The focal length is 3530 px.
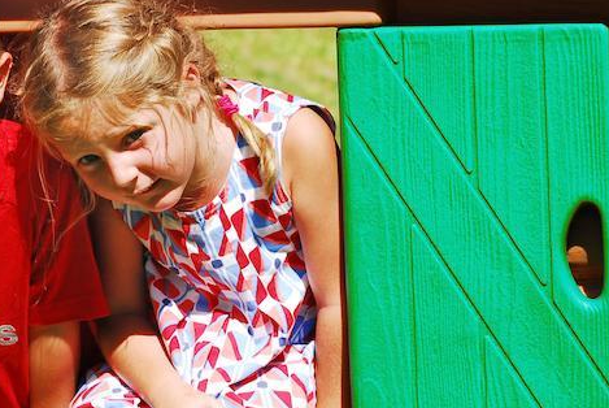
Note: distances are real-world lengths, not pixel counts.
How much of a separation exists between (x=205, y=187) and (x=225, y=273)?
245 mm

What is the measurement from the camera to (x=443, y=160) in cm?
684

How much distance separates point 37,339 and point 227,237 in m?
0.44

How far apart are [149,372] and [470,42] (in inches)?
38.4

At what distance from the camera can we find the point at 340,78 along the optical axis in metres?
6.82

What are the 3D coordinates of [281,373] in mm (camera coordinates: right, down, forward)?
(-48, 349, 7278)

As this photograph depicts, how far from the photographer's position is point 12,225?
7.07 m

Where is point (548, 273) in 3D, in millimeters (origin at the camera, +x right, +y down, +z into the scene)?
(471, 134, 6845)

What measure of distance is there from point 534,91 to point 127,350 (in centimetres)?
107

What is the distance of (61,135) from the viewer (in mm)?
6589

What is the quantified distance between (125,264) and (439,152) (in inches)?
32.6

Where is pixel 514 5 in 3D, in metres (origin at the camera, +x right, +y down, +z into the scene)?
(0.43, -0.40, 7.19)

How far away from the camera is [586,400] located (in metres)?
6.85

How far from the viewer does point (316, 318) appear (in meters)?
7.44

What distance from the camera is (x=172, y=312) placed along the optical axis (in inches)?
291

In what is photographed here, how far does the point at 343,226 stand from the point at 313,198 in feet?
0.27

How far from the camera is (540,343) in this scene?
22.5ft

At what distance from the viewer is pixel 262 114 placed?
710cm
